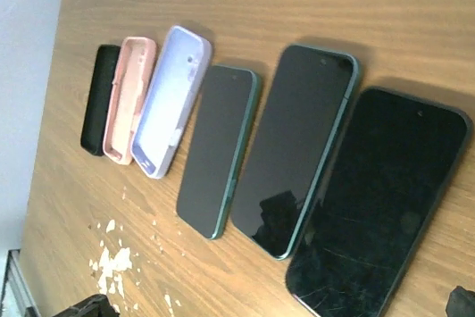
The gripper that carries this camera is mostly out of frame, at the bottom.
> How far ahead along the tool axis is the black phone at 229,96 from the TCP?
~226 millimetres
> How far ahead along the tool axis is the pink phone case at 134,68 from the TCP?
~381 millimetres
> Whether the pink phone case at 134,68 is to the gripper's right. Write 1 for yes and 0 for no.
0
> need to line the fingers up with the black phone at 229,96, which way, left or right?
left
